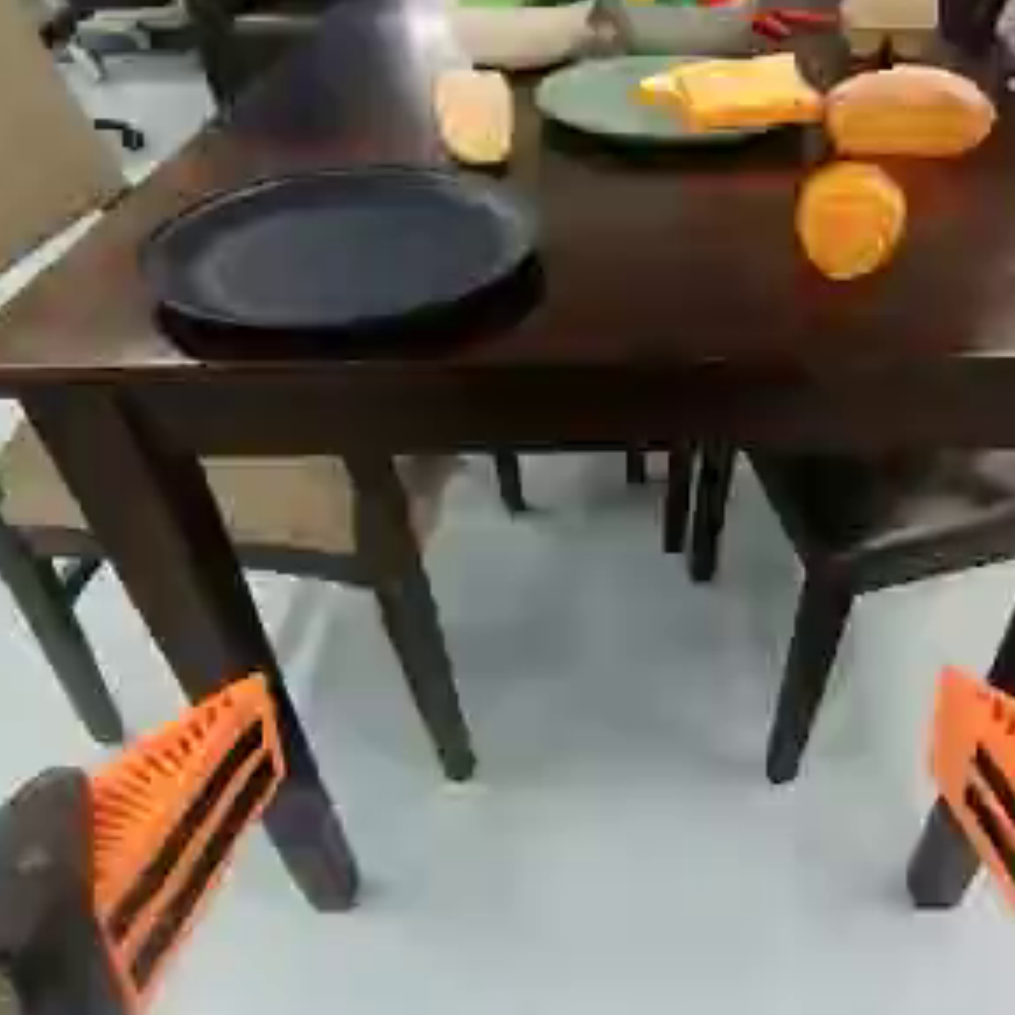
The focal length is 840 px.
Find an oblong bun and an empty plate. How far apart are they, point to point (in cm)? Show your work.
Oblong bun: at (915, 113), depth ≈ 66.9 cm
Empty plate: at (348, 253), depth ≈ 54.4 cm
Difference across the image ≈ 44.3 cm
Depth difference = 66.9 − 54.4 = 12.5 cm
Straight-line distance = √(difference across the image² + depth difference²) = √(44.3² + 12.5²) = 46.0 cm
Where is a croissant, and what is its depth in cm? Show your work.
Position in the image: (852, 218)
Edges: (796, 222), (904, 222)
Size in the image = 904 − 796 = 108 px
Real size ≈ 6.7 cm
Depth = focal length × real size / size in the image = 840 × 6.7 / 108 = 52.1 cm
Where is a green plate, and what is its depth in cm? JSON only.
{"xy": [586, 106], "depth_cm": 76.5}
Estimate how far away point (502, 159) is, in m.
0.691
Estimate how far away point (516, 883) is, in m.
0.916
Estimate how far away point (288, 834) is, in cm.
79.8
